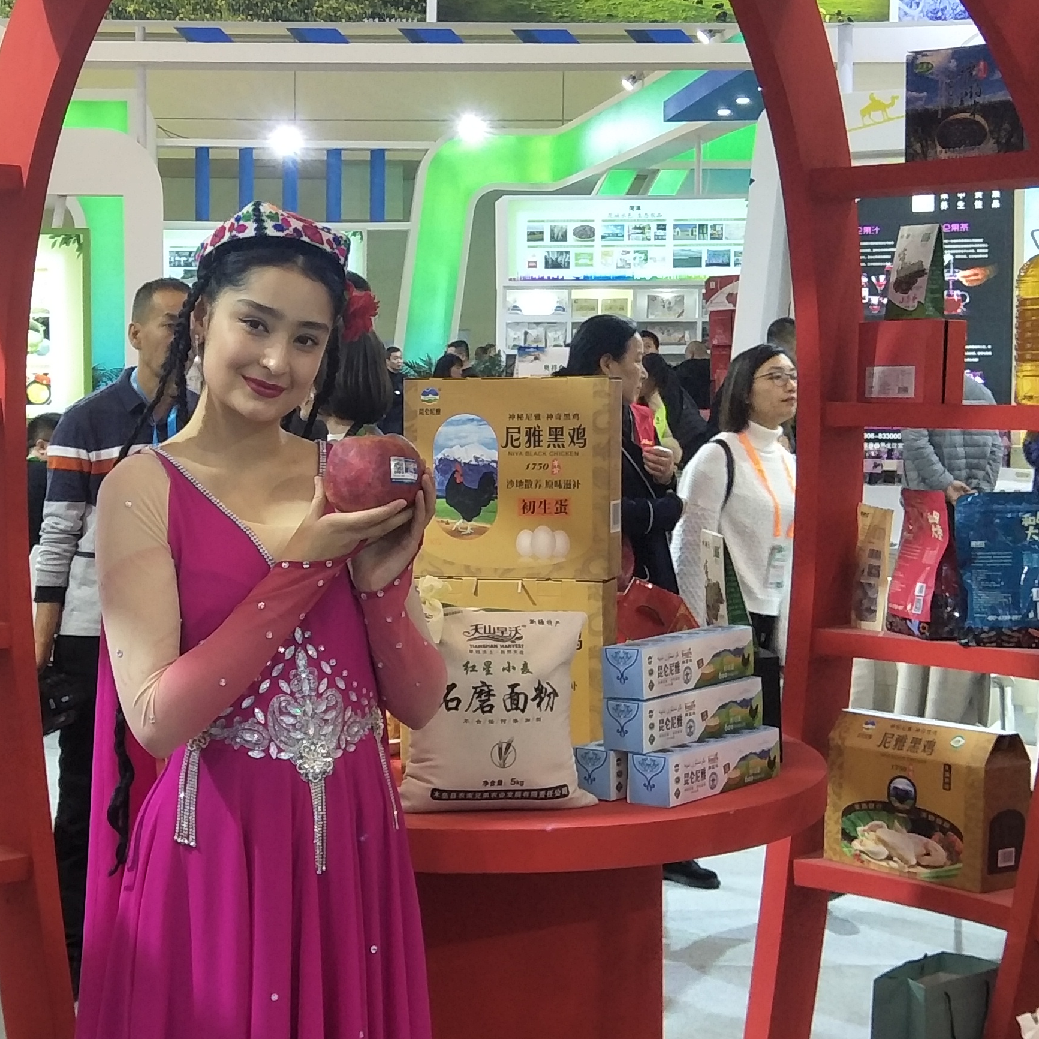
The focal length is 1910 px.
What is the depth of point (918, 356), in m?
3.56
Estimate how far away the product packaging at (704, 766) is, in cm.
265.4
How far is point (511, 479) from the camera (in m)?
2.68
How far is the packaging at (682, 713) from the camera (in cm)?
267.9
